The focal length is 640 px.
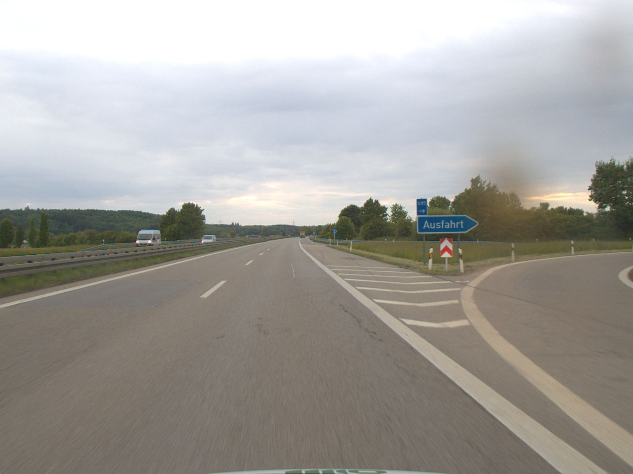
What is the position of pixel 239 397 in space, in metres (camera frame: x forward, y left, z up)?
(6.01, 0.73, -1.44)

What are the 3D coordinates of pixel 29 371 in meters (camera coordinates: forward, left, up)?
(7.05, 3.20, -1.43)

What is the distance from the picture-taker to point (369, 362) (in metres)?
7.68

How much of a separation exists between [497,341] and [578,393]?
3.07 metres

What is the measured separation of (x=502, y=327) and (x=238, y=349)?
476cm

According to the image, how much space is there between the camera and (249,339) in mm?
9382

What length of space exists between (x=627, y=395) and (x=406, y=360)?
255cm

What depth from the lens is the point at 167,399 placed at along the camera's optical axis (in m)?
5.91

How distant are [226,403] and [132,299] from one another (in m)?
9.76

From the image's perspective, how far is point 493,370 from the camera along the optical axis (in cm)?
737

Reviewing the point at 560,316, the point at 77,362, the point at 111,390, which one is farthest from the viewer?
the point at 560,316

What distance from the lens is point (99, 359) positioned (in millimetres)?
7703

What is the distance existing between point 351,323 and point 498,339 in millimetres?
2655

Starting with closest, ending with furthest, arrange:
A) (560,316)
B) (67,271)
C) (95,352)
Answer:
1. (95,352)
2. (560,316)
3. (67,271)

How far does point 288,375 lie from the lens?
7012 millimetres

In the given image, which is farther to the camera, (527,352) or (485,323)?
(485,323)

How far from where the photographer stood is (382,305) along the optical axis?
13925mm

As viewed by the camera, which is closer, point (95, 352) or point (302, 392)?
point (302, 392)

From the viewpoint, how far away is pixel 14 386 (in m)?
6.34

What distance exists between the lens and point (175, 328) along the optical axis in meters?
10.3

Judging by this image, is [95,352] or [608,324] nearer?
[95,352]

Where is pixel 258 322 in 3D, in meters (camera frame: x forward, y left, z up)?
(11.12, 1.02, -1.43)

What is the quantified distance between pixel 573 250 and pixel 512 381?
4609cm
